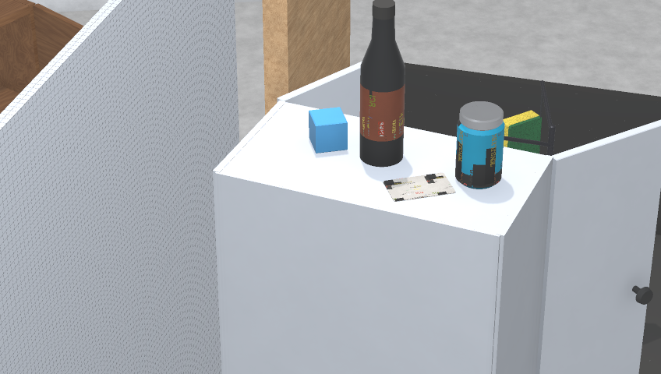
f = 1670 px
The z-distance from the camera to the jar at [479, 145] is 2.18 m.
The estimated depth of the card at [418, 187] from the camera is 2.23 m.
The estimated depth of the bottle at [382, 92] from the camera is 2.21 m.
